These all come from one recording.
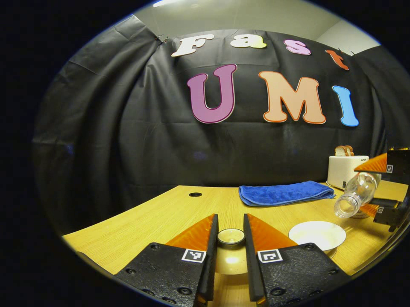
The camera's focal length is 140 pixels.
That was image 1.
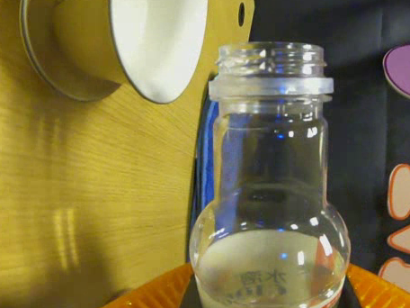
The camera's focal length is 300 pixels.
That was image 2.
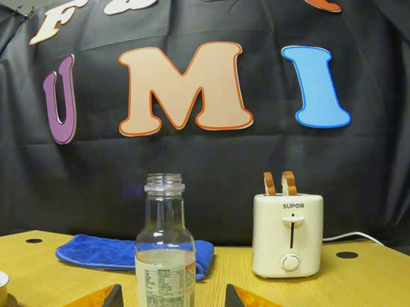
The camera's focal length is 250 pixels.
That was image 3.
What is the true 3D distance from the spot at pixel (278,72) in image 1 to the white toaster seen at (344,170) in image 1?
Approximately 606 millimeters.
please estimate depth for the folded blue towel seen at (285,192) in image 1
Its depth is about 369 millimeters.
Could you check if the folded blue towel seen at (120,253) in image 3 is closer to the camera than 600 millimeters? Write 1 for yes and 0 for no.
1
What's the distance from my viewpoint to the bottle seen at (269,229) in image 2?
92 millimeters.
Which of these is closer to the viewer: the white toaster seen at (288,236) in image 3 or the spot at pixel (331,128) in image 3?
The white toaster seen at (288,236) in image 3 is the nearer one.
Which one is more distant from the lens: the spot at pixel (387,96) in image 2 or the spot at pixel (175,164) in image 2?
Looks like the spot at pixel (387,96) in image 2.
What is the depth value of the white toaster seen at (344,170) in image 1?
Maybe 298 millimeters.
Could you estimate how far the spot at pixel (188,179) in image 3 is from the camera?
About 663 millimeters.
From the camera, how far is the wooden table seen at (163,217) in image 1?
About 296 millimeters from the camera.
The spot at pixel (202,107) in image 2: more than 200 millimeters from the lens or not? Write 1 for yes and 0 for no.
1
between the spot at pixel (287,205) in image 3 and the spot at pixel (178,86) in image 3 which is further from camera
The spot at pixel (178,86) in image 3 is the farther one.
